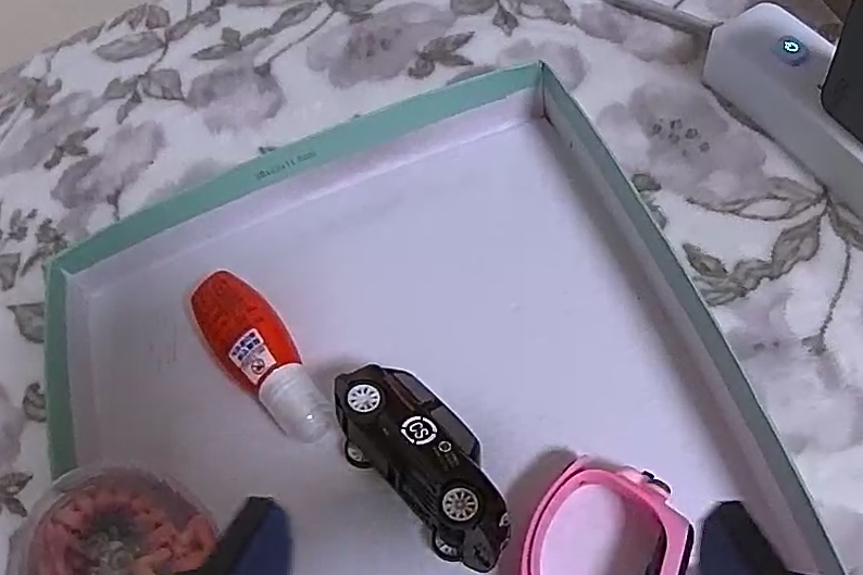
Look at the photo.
If the robot grabbed at the view's centre and missed the orange glue bottle @ column 244, row 328, which way should the next attempt move, right or left?
[1] left [2] right
[1] left
Explaining to a person looking back at the camera: is the orange glue bottle @ column 244, row 328 on their right or left relative to the black toy car?
[1] left [2] right
[2] right
Plotting raw top-origin pixel (x, y) centers on a standard y-up chart, which point sits nearer the chart's bottom, the black toy car or the orange glue bottle @ column 244, row 328?
[1] the orange glue bottle [2] the black toy car
[1] the orange glue bottle
